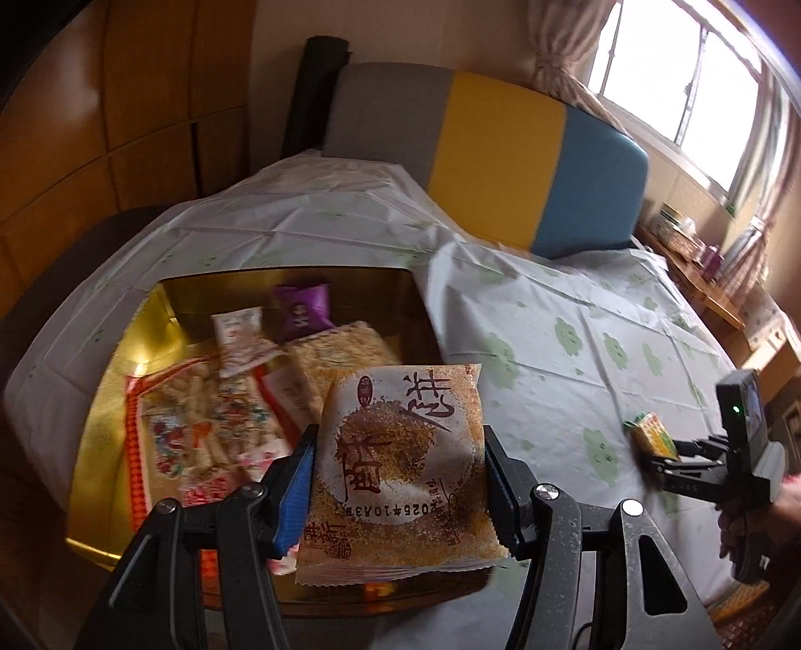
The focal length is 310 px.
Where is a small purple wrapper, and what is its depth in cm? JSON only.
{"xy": [304, 305], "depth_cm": 27.0}
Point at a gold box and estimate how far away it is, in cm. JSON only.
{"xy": [170, 328], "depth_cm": 27.0}
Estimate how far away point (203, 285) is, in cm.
26.6
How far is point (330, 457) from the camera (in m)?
0.096
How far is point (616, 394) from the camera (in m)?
0.306
